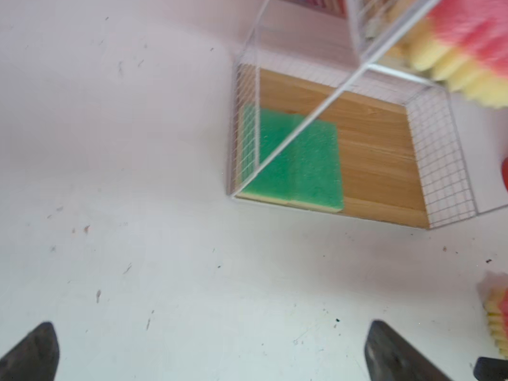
What is the Euclidean distance from the gripper fingertips to the resting green sponge at (301, 180)? Give it in m. Roughly is fine. Just the number.
0.32
